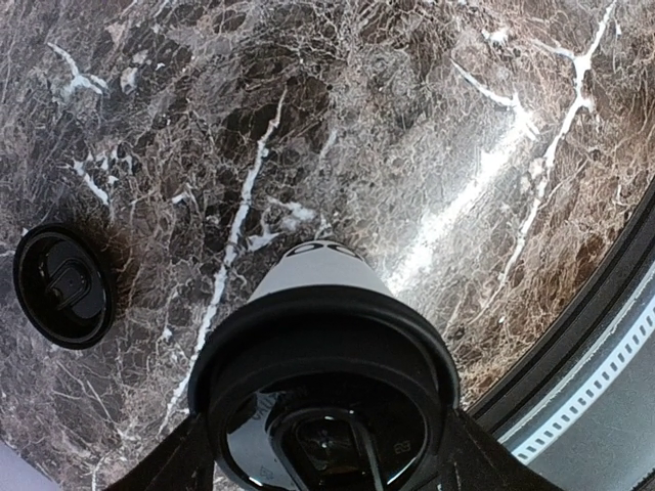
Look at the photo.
Question: Along the optical axis, what's the offset from the spot at (x=253, y=429) to the spot at (x=479, y=262) in cm?
Answer: approximately 11.5 centimetres

Question: Along the optical axis, what's the offset from the spot at (x=251, y=372) to the spot at (x=548, y=448) in cm?
Answer: approximately 17.5 centimetres

Question: Along the optical axis, what's the offset from the spot at (x=317, y=322) to the spot at (x=279, y=147) in cm?
Answer: approximately 9.9 centimetres

